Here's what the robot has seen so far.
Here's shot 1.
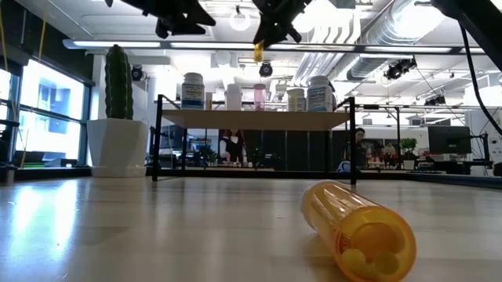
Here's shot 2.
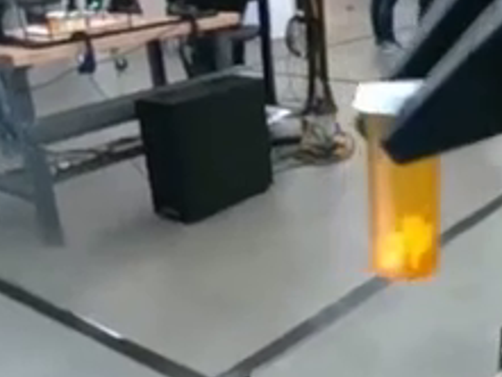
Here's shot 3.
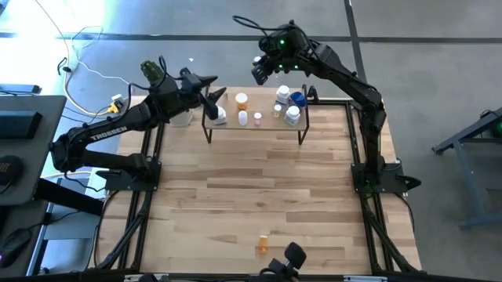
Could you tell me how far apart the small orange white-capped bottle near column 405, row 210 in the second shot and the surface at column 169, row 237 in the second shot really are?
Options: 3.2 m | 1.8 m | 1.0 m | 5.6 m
3.2 m

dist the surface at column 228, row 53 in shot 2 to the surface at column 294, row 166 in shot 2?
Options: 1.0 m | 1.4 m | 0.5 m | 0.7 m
0.7 m

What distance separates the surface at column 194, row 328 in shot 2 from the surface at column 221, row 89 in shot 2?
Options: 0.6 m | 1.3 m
1.3 m

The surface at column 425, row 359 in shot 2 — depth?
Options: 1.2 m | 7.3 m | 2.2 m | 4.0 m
2.2 m

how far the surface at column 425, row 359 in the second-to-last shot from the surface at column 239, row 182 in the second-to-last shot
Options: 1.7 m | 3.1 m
1.7 m

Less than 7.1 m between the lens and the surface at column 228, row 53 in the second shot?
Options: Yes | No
Yes

